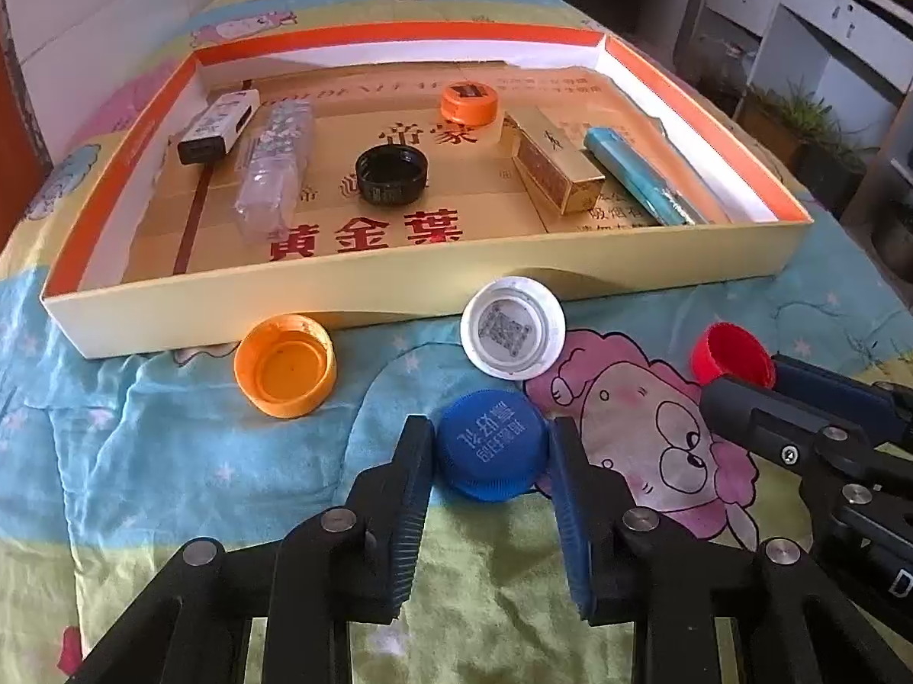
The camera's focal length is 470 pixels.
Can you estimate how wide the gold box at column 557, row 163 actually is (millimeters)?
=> 26 mm.
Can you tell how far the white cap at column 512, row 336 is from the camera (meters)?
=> 0.144 m.
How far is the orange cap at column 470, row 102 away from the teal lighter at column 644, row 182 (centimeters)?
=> 9.6 cm.
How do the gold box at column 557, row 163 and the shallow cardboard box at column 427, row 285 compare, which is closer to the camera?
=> The shallow cardboard box.
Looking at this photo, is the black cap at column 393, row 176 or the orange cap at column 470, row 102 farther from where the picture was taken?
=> The orange cap.
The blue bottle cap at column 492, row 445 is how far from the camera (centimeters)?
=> 11.8 cm.
